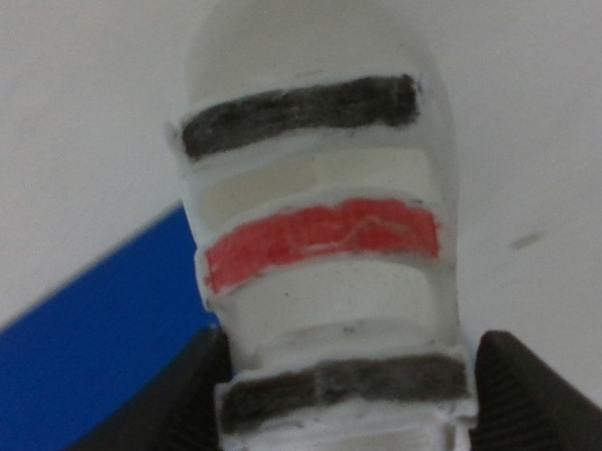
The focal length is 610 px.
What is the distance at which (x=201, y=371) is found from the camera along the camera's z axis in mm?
99

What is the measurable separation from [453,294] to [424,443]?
0.08 meters

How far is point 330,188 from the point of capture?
0.10 metres

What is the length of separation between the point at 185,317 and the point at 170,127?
5.8 centimetres

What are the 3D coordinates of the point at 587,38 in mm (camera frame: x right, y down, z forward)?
(77, -50, 165)

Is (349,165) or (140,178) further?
(140,178)

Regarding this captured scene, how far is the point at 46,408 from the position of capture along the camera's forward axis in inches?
7.86

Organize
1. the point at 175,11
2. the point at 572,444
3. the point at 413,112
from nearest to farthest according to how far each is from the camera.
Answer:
the point at 572,444, the point at 413,112, the point at 175,11

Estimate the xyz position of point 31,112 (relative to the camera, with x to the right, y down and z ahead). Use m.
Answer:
(-0.083, -0.035, 0.190)

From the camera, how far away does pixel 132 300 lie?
192mm

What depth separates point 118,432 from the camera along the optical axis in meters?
0.08

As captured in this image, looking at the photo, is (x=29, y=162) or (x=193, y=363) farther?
(x=29, y=162)

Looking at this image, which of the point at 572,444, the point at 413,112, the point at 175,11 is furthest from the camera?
the point at 175,11

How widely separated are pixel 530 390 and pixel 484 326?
0.286 ft

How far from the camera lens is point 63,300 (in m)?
0.20

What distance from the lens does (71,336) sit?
19.6 centimetres

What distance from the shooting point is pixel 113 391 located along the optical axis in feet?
0.64

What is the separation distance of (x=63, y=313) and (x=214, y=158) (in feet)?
0.39

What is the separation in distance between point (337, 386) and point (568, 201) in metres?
0.11

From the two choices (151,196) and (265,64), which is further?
(151,196)

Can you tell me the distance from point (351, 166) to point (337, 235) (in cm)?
1.2

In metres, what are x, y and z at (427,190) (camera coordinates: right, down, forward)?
(0.021, -0.006, 0.102)

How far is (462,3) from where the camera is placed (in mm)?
169
